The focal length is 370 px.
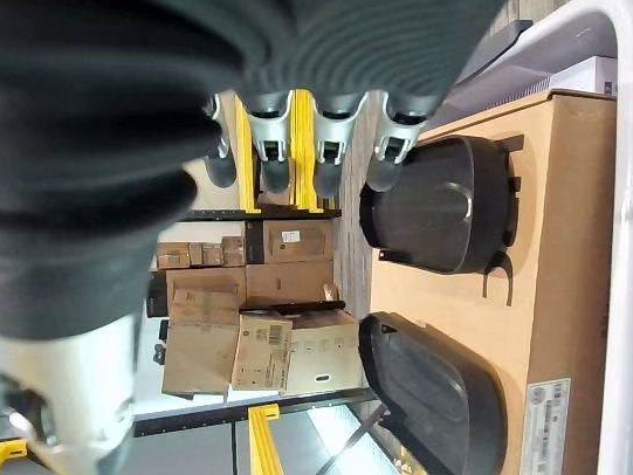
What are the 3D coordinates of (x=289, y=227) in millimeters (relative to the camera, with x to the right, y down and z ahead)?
(-158, -59, 2143)

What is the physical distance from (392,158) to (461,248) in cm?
25.2

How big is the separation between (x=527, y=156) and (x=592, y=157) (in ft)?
0.15

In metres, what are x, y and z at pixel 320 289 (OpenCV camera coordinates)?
(0.020, 0.312, 2.198)

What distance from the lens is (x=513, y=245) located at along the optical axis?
0.37m

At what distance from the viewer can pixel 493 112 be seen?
0.38 metres

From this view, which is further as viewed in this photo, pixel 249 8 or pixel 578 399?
pixel 578 399

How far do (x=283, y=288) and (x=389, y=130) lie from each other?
203.6 centimetres

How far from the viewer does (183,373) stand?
1674 mm

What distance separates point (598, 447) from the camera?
0.36 m

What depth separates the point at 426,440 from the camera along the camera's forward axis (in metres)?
0.47

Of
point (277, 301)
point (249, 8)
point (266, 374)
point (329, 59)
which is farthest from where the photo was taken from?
point (277, 301)

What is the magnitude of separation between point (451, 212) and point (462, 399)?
192mm

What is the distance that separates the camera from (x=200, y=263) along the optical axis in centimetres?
215.3

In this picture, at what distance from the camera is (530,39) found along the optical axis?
368 mm

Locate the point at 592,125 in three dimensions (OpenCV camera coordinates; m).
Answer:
(0.228, -0.092, 0.333)

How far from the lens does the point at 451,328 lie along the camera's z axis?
0.44 metres

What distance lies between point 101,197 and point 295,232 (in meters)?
2.09

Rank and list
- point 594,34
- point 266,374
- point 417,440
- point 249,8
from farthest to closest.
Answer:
point 266,374, point 417,440, point 594,34, point 249,8

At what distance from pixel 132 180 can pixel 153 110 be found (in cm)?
1.3

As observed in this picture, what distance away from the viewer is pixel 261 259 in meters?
2.11

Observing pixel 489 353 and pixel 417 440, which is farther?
pixel 417 440

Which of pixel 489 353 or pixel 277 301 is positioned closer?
pixel 489 353
